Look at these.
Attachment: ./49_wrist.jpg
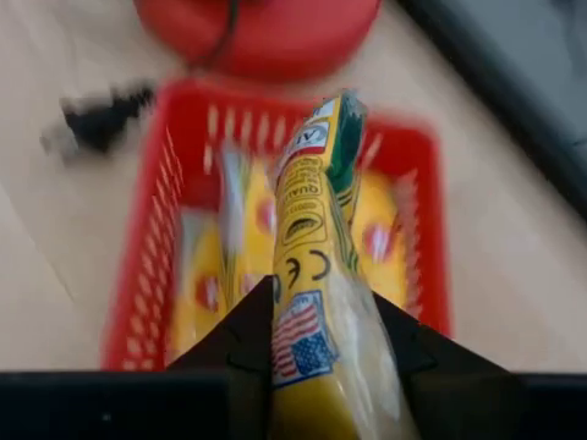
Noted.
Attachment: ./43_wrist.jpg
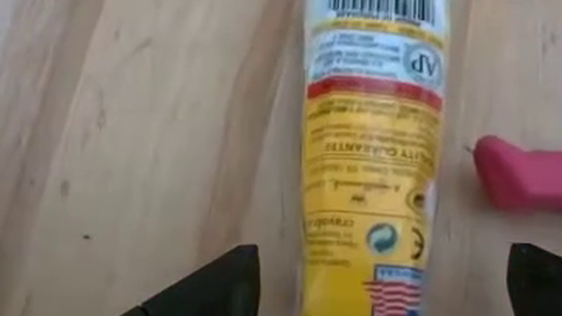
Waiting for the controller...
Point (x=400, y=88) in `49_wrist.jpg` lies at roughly 10.1 in from the camera.
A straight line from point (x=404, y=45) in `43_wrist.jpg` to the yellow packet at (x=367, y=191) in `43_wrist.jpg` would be 1.2 in long.
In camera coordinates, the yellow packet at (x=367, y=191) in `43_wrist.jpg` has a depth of 3.7 in.
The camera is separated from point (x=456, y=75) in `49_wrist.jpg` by 10.7 in.
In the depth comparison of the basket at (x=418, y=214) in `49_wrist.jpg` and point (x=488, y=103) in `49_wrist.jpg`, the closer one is the basket at (x=418, y=214) in `49_wrist.jpg`.
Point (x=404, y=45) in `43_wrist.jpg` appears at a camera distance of 4.0 in.
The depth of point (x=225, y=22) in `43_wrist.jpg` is 5.1 in.
